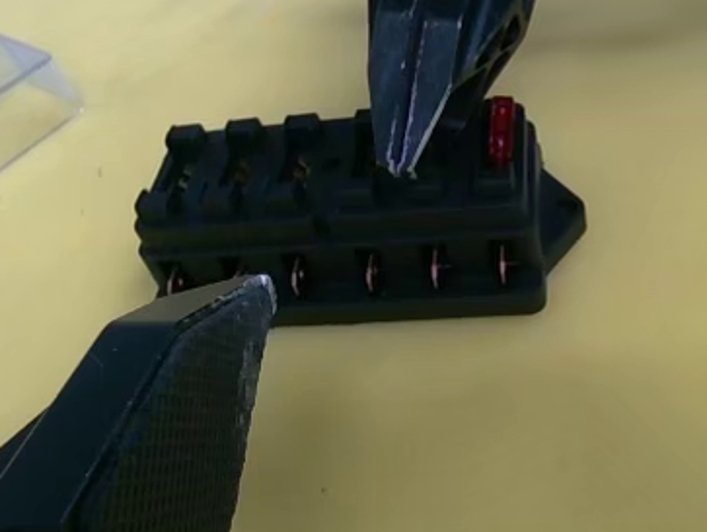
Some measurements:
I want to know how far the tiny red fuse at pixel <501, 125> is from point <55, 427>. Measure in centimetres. About 10.9 cm, straight-line.
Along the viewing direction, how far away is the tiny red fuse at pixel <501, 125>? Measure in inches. About 6.0 in.
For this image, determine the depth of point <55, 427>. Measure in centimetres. That's 6.8 cm.
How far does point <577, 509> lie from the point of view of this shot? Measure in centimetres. I'd say 12.7 cm.
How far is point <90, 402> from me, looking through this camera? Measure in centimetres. 7.0 cm, roughly.
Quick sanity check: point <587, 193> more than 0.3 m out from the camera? no
